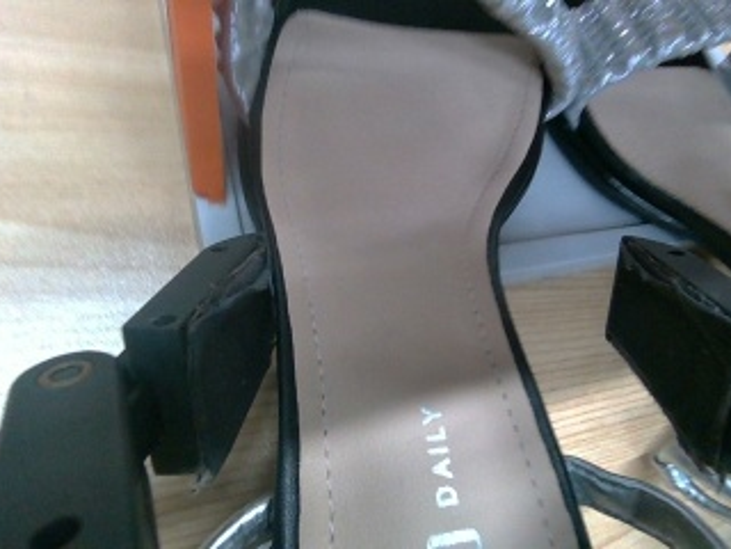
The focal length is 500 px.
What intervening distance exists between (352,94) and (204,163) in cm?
4.1

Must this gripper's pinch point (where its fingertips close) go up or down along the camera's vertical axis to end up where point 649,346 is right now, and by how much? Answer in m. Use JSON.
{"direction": "down", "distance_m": 0.017}

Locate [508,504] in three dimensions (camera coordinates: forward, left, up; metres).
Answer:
(0.079, -0.023, -0.038)

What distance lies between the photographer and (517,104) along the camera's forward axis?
13.9 cm

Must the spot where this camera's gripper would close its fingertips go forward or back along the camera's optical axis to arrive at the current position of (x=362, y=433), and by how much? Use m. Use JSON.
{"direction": "back", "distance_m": 0.021}

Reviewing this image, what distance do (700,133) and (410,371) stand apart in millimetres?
154

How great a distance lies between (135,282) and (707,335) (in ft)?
0.389

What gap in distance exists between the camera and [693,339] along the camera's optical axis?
2.87 inches

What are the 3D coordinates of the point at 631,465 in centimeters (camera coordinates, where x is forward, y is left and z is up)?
(14.5, -8.2, -5.9)

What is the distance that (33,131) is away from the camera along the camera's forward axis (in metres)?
0.128

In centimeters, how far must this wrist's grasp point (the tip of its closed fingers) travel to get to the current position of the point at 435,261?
0.3

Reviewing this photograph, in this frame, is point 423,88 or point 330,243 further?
point 423,88

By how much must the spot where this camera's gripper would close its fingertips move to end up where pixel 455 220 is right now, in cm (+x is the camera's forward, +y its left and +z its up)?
(0.9, -0.7, 0.8)

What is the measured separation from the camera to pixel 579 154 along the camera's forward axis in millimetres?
163

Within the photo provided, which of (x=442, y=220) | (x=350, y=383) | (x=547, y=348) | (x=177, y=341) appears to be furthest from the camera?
(x=547, y=348)

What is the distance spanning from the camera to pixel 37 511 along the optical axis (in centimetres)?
5.0

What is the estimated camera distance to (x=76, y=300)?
0.387 feet

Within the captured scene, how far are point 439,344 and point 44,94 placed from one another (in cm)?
11.7

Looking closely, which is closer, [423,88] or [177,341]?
[177,341]

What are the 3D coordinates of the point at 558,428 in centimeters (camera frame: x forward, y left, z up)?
(14.3, -5.8, -4.6)

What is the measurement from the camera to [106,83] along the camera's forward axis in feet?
0.452

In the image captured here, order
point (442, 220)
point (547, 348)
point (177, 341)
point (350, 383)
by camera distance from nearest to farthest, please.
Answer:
point (177, 341) < point (350, 383) < point (442, 220) < point (547, 348)

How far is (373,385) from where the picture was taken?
91 mm

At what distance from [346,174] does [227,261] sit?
0.041 metres

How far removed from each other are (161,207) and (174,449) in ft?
0.242

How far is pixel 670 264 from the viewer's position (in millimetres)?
83

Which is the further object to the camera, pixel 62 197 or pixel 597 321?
pixel 597 321
